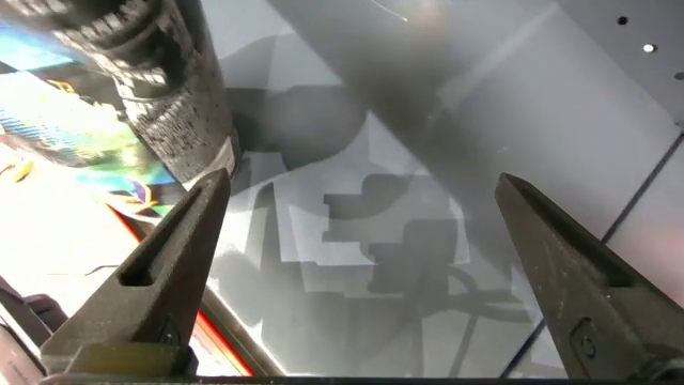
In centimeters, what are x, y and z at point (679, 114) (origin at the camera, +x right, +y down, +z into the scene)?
(24.1, -5.5, 24.5)

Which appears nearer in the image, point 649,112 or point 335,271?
point 335,271

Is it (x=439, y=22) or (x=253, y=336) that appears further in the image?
(x=439, y=22)

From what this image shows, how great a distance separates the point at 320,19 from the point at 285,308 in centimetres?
18.0

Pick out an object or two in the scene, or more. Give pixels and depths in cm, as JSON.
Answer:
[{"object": "can", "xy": [184, 120], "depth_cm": 10.8}]

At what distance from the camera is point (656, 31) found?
0.224 meters

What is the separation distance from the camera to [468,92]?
0.745ft

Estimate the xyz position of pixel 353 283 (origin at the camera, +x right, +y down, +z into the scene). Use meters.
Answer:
(0.007, 0.047, 0.181)

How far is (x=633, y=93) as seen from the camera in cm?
25.0

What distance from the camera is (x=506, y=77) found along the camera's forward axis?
23.6 centimetres

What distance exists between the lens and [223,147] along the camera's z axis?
0.461 feet

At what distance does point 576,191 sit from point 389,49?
0.500ft

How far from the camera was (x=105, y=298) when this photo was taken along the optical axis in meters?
0.071

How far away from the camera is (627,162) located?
0.239m

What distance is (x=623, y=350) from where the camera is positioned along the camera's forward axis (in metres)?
0.067

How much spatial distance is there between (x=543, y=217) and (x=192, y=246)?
0.096 metres

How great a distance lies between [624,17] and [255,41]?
24.4 centimetres
